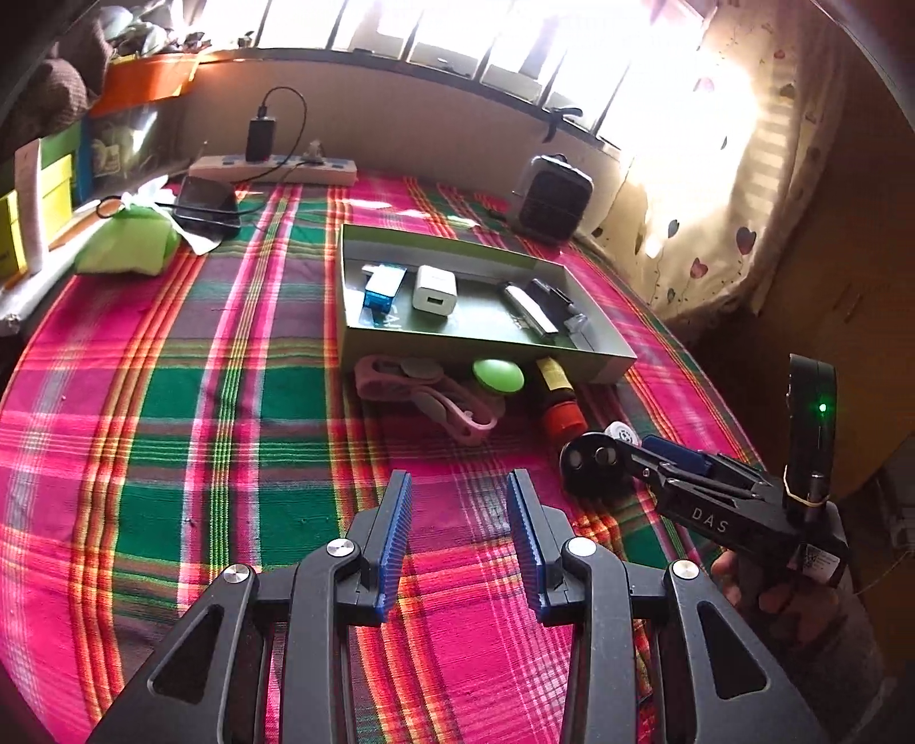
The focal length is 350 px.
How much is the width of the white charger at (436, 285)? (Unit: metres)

0.032m

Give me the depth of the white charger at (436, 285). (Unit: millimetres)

265mm

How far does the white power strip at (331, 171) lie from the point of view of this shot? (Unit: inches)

16.0in

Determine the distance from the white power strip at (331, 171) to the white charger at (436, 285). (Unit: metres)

0.310m

